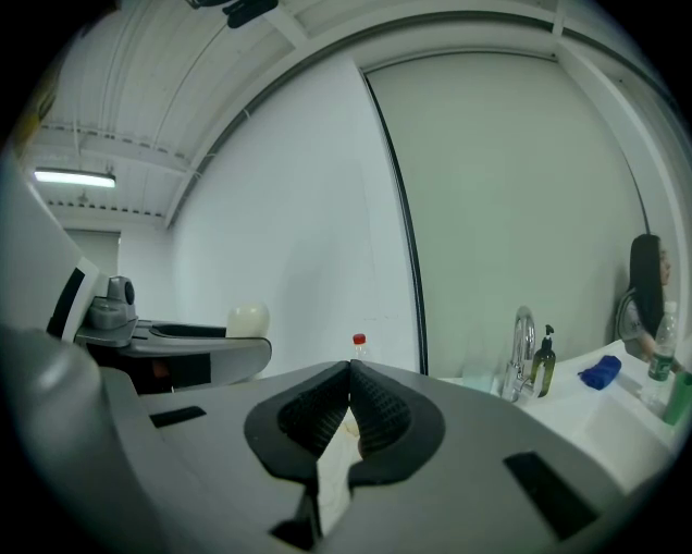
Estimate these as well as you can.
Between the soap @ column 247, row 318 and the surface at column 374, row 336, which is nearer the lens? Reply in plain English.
Of the surface at column 374, row 336 and the soap @ column 247, row 318, the shallower in depth is the soap @ column 247, row 318.
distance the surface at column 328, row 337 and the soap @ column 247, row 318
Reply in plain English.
Straight-line distance, the surface at column 328, row 337 to the soap @ column 247, row 318: 52.7 cm.
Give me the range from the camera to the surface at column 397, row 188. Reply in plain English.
From the viewpoint of this photo, the surface at column 397, row 188 is 58.0 cm away.
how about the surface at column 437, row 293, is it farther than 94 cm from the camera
No.
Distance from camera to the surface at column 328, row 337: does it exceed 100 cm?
No.
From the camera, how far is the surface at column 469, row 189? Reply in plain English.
From the viewpoint of this photo, the surface at column 469, row 189 is 52.6 cm away.
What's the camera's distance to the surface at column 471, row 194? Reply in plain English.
The picture puts the surface at column 471, row 194 at a depth of 52.3 cm.
